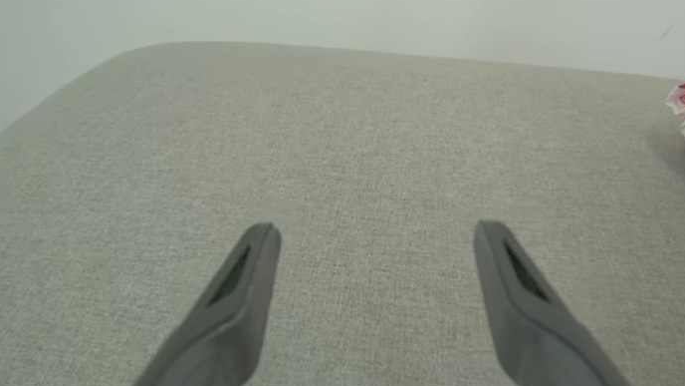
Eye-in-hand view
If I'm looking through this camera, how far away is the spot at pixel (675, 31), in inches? roughly 21.9 in
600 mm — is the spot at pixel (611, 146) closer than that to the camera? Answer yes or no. yes
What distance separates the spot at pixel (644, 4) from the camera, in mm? roughly 543 mm
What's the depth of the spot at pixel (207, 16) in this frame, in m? roughly 0.635 m
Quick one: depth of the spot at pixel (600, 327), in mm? roughly 198 mm
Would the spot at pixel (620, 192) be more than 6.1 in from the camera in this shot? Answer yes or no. yes
